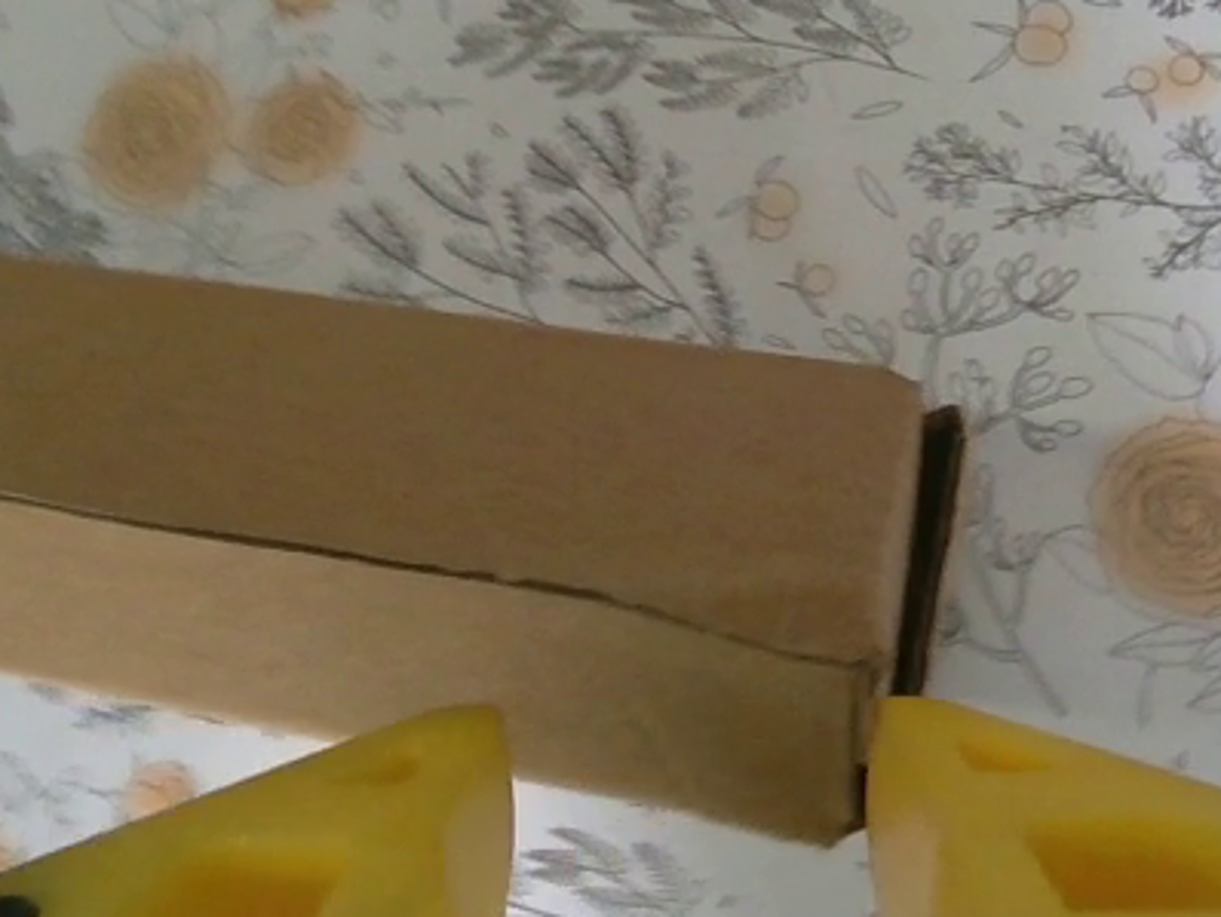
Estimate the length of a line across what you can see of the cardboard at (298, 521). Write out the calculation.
Real size ≈ 4.6 cm
Edges: (272, 722), (327, 303)
Size in pixels = sqrt((327 - 272)^2 + (722 - 303)^2) = 423 px
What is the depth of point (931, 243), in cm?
25.7
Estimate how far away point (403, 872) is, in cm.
6.7
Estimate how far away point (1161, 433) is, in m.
0.24
